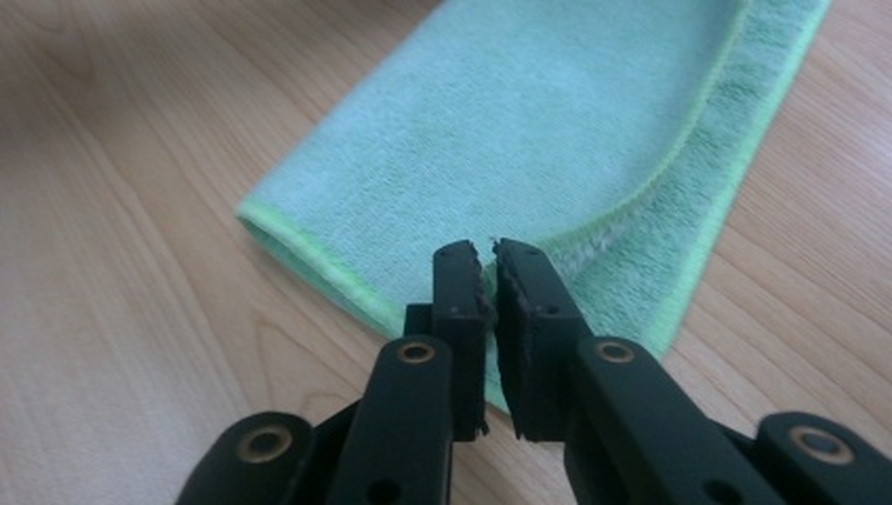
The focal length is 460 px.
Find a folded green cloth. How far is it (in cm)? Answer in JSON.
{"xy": [526, 137], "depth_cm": 16.6}
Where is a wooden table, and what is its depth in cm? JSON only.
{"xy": [129, 316], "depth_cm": 14.4}
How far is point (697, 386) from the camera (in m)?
0.126
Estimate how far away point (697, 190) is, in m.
0.154
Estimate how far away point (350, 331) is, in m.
0.138
